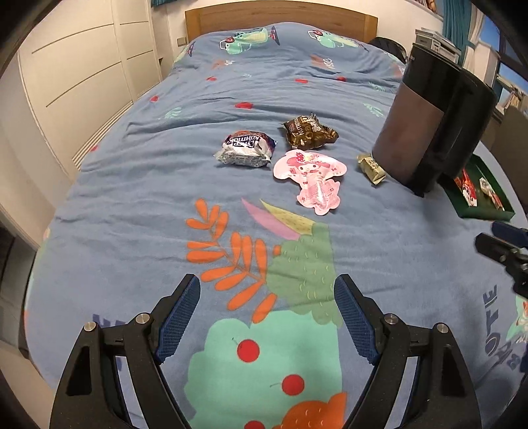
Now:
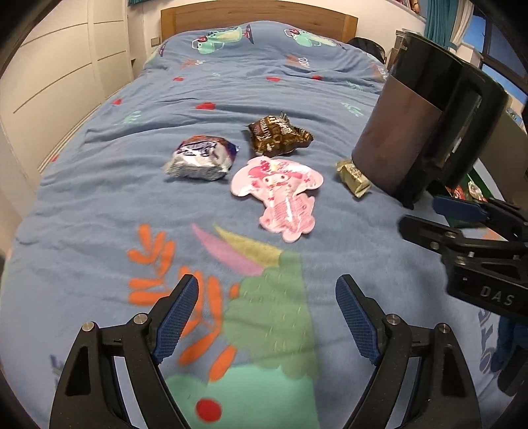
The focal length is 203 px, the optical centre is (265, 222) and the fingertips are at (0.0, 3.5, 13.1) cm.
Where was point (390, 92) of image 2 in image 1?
[402, 97]
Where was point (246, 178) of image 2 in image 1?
[285, 165]
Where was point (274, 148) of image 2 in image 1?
[306, 143]
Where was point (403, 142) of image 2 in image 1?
[413, 139]
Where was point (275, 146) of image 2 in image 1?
[307, 141]
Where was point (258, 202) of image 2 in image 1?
[295, 185]
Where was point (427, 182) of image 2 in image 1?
[436, 175]
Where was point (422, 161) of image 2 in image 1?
[429, 155]
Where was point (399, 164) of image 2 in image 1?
[411, 159]
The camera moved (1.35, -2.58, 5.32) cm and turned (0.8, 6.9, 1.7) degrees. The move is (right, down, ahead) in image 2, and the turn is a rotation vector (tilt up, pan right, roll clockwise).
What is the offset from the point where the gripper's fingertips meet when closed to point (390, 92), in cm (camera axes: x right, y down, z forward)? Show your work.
Match in image 1: (402, 97)
Lens distortion: too large to triangulate
Depth ≈ 18.6 cm
Right of the camera ≈ 16.3 cm
Down from the camera ≈ -16.9 cm
From the fingertips = (right, down, depth) - fingertips = (16.3, -16.9, 18.6) - (0.0, 3.5, 13.1) = (16.3, -20.4, 5.5) cm
Is that point where the fingertips would close? no
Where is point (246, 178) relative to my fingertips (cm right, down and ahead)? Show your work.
Match in image 1: (285, 165)
Lens distortion: small
With the camera's turn undone = (285, 165) rotated by (-0.8, -6.9, -1.7) degrees = (259, 168)
Parallax in x = 259 - 246 = 13 px
Pixels from centre = 259 - 265 = -6 px
Depth = (focal length * move right - pixels from centre * move ahead) / parallax = (203 * 1.35 - (-6) * 5.32) / 13 = (274.05 - (-31.92)) / 13 = 305.97 / 13 = 23.5 cm
Right of the camera ≈ -2.2 cm
Down from the camera ≈ -5.3 cm
From the fingertips = (right, down, depth) - fingertips = (-2.2, -5.3, 23.5) - (0.0, 3.5, 13.1) = (-2.2, -8.8, 10.4) cm
Is that point where the fingertips would close? no
